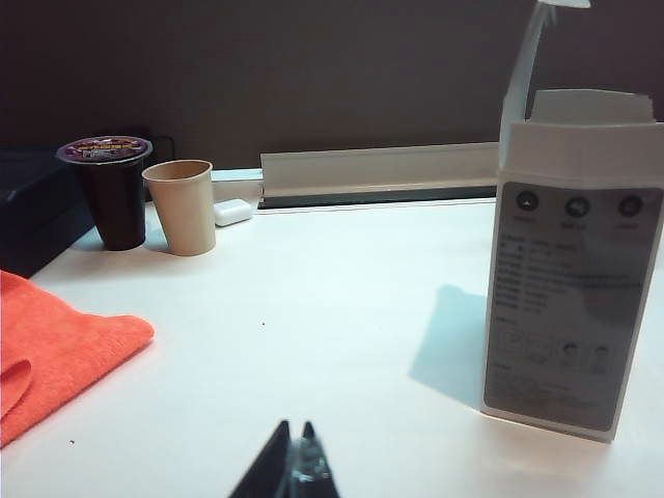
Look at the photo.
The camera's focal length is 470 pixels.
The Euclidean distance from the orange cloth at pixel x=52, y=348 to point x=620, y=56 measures 817 millimetres.
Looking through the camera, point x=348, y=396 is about 333 millimetres away.
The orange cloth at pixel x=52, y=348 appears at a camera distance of 375 millimetres.
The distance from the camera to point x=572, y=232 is 235 millimetres.
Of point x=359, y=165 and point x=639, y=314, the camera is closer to point x=639, y=314.
